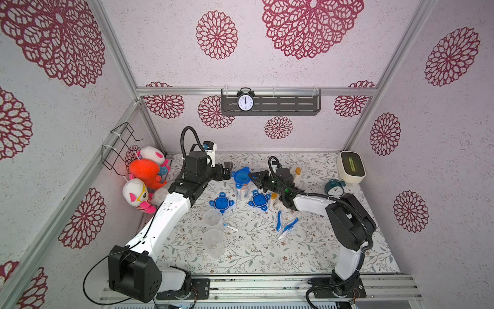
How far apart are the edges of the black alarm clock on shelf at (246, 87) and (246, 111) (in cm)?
12.1
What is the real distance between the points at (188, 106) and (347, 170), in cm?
94.2
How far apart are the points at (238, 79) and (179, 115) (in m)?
0.394
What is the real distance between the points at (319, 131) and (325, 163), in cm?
20.1
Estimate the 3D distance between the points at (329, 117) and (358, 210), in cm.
72.0
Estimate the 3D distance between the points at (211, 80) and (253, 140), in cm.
43.9
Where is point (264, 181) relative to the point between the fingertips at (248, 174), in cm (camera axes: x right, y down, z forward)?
6.6, 2.6, -7.9
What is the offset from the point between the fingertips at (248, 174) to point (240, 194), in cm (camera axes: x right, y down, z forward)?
-4.3, 10.3, 6.9
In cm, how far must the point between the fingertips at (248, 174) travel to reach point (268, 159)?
15.3
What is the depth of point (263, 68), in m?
0.883
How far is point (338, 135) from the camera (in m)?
1.186
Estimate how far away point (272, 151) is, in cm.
128.0
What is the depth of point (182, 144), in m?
0.573
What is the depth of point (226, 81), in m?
0.929
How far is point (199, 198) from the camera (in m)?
1.030
